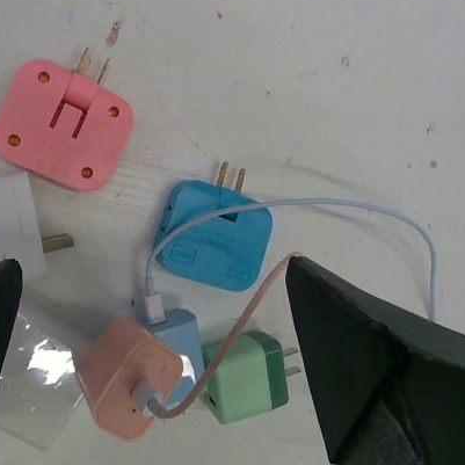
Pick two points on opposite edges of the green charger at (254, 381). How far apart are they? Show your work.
Real size ~ 5.4 cm
Edge pixels: (228, 423), (279, 343)
Size in the image = sqrt((279 - 228)**2 + (423 - 343)**2) = 95 px
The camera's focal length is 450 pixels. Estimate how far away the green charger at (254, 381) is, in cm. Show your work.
Depth = focal length * real size / size in the image = 450 * 5.4 / 95 = 25.6 cm
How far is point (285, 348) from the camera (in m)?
0.297
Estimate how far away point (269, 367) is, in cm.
26.3
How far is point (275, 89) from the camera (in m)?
0.294
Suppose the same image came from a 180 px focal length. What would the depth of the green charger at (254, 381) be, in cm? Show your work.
Depth = focal length * real size / size in the image = 180 * 5.4 / 95 = 10.2 cm
